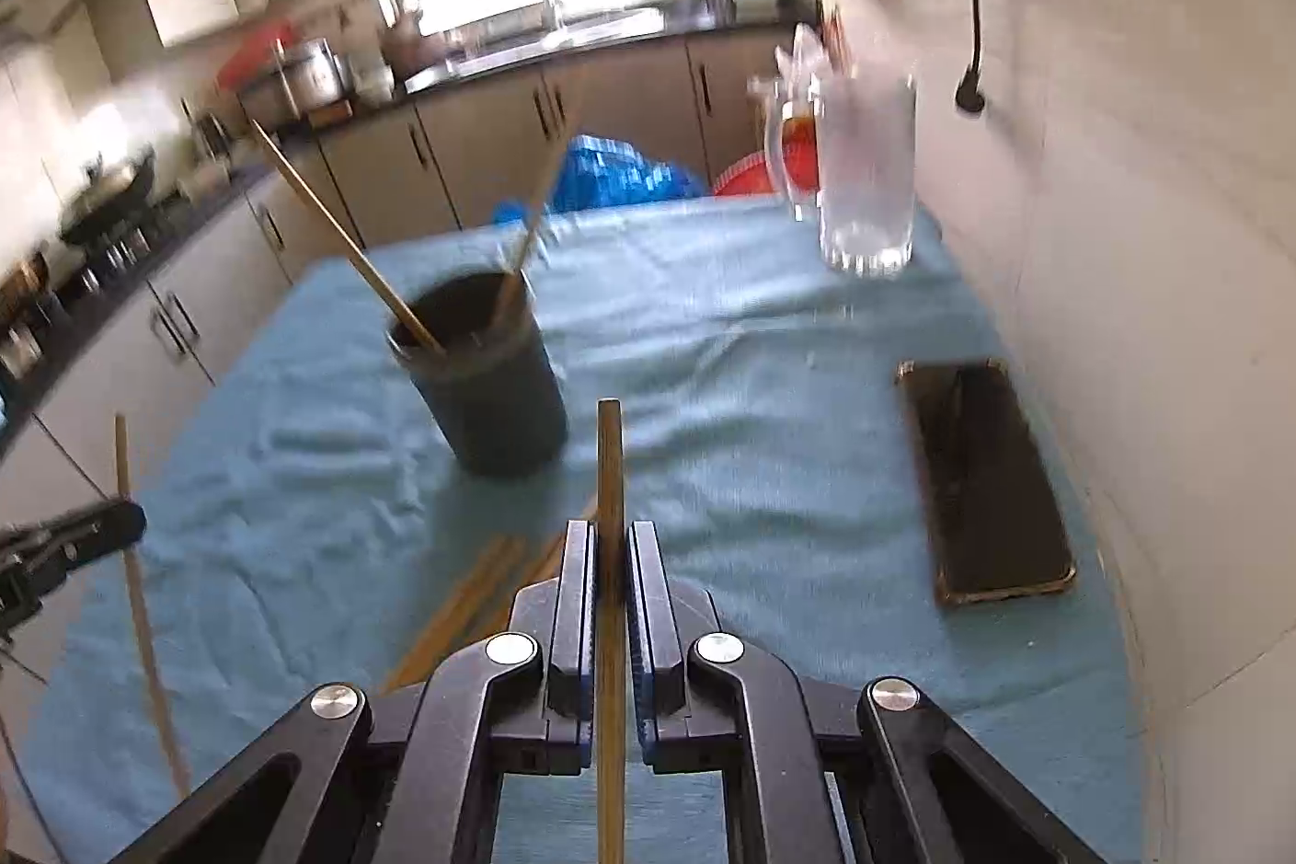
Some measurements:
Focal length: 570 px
If your gaze crosses the photo side to side and lands on the chopstick near column 424, row 338 earlier than the phone near column 996, row 533, which edge is it heading toward, left or right? right
Looking through the camera, which side of the phone near column 996, row 533 does the chopstick near column 424, row 338 not sit on, right or left? right
